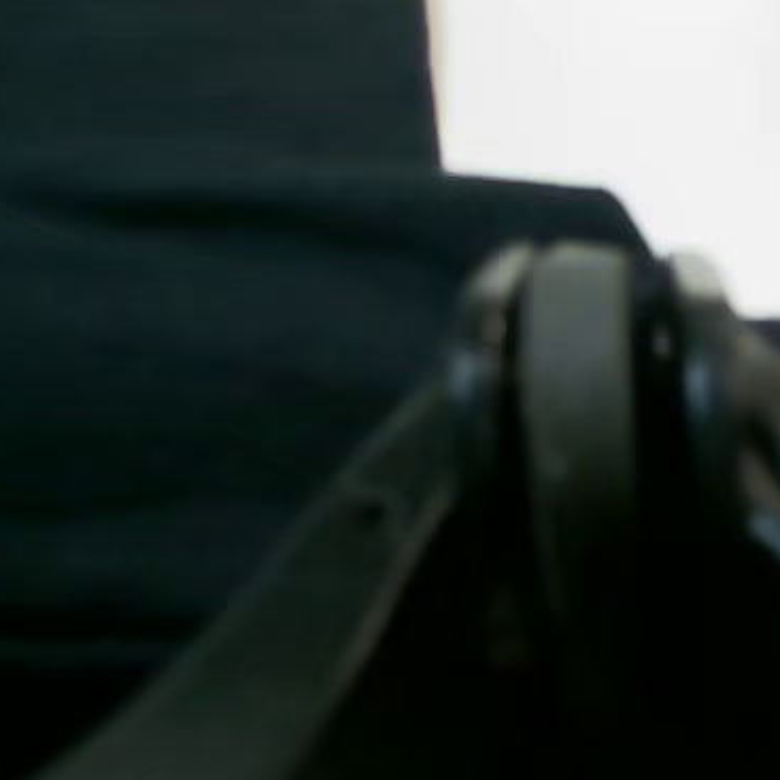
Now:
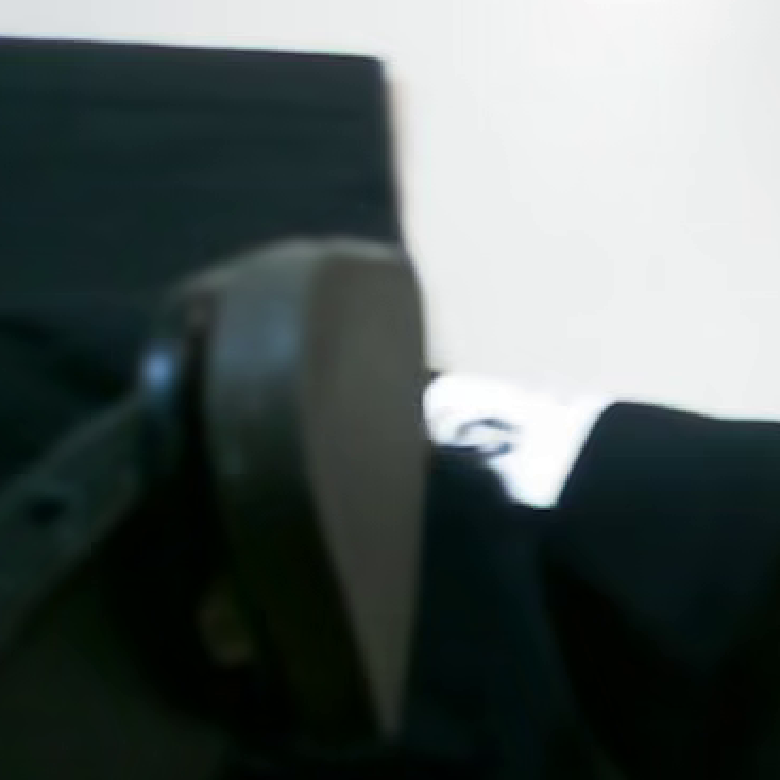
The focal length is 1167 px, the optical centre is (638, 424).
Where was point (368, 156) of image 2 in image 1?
[402, 52]
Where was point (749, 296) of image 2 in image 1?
out of view
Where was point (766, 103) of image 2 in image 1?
out of view
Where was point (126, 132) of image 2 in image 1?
[122, 27]
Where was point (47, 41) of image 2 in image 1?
out of view
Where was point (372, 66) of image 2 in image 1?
out of view
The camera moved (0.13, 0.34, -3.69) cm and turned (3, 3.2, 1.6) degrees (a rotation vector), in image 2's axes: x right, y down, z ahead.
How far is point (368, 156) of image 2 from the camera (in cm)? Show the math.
In image 1: (402, 52)
Lens distortion: small
Corrected for the turn = (402, 52) rotated by (-3, -3.2, -1.6) degrees = (328, 121)
Shift in x = 328 - 368 = -40 px
Pixels from centre = 328 - 638 = -310 px
Depth = (focal length · move right - pixels from centre · move ahead) / shift = (1167 · 0.13 - (-310) · (-3.69)) / (-40) = (151.71 - 1143.9) / (-40) = -992.19 / (-40) = 24.8 cm
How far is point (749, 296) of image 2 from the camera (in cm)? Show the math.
In image 1: out of view, so can't triangulate
Depth ≈ 25.7 cm
